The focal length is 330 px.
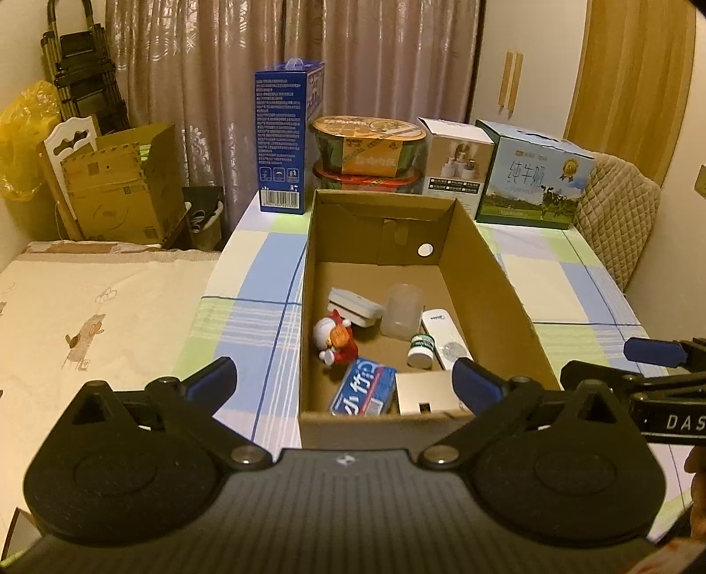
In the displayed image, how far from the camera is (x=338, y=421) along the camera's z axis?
0.203 metres

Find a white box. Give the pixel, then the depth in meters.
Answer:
(459,163), 0.583 meters

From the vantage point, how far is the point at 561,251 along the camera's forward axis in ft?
2.007

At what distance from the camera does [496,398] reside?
0.307 ft

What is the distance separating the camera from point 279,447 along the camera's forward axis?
0.991 feet

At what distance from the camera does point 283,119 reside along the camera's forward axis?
51.2 centimetres

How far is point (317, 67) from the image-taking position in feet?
1.773

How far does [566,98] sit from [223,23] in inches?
56.64

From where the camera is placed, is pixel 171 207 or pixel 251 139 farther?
pixel 251 139

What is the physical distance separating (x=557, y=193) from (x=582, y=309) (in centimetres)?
28.7

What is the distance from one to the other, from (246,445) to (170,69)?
1.823 m

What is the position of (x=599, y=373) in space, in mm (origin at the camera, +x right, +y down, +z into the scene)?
(133, 49, 129)

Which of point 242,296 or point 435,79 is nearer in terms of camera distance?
point 242,296

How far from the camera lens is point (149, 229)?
3.397 feet

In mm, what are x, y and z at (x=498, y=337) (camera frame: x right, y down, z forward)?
(169, 63, 332)

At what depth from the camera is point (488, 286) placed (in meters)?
0.365

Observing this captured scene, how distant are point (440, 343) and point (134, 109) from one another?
1910 mm

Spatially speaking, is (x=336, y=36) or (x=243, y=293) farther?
(x=336, y=36)
